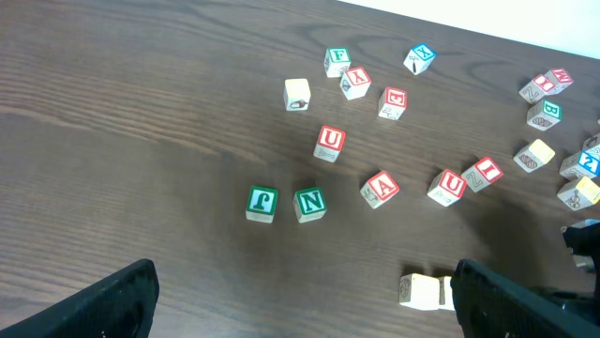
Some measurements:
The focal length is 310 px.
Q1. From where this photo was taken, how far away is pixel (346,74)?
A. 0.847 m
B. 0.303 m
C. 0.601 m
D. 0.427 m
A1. D

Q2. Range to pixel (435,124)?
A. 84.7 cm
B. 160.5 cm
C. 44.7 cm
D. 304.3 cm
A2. C

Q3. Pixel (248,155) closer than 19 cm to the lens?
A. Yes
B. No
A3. B

